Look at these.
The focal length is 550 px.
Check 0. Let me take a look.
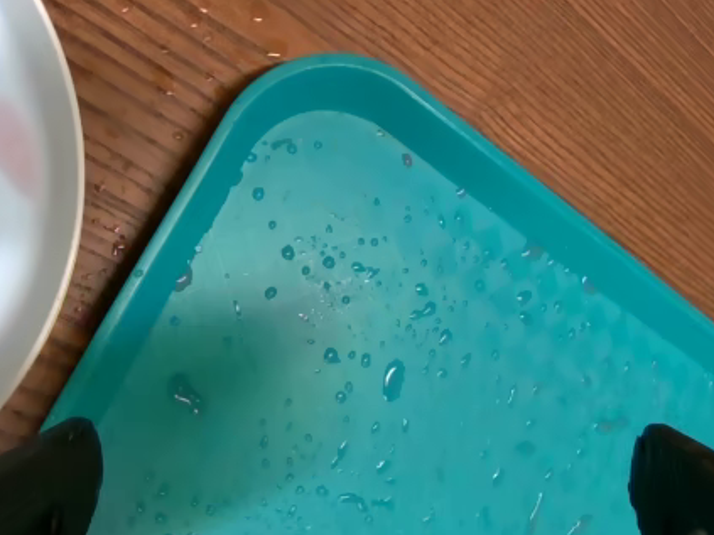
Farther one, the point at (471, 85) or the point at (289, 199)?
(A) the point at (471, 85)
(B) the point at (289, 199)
A
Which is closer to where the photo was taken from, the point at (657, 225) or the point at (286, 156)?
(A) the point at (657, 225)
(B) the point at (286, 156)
B
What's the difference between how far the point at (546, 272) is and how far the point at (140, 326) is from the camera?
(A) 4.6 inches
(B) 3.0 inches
B
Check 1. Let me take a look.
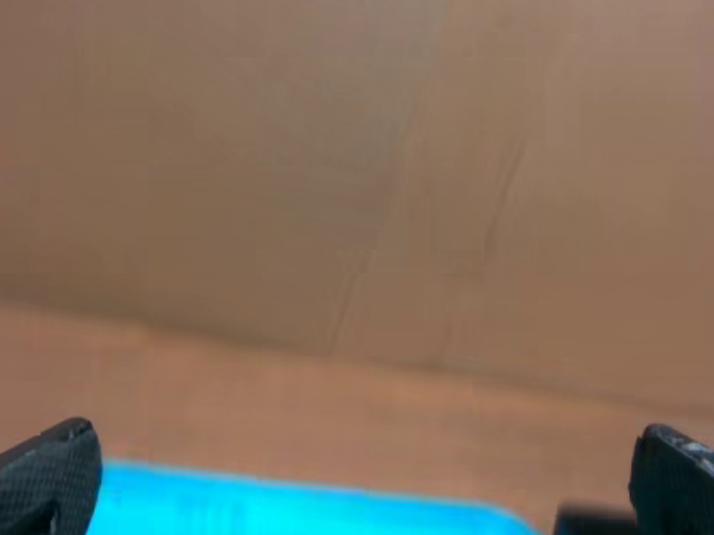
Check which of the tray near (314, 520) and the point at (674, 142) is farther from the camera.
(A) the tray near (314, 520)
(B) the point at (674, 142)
B
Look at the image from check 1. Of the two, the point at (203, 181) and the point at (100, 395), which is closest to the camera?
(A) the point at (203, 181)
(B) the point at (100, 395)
B
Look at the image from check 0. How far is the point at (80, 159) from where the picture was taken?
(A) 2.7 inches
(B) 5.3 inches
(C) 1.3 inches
B
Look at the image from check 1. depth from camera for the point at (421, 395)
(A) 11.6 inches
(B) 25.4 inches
B
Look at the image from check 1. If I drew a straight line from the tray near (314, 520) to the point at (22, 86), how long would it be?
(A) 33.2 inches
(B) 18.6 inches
B
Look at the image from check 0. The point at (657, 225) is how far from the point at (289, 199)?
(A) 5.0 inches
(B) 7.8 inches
B
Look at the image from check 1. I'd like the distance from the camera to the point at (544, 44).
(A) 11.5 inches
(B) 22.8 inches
B
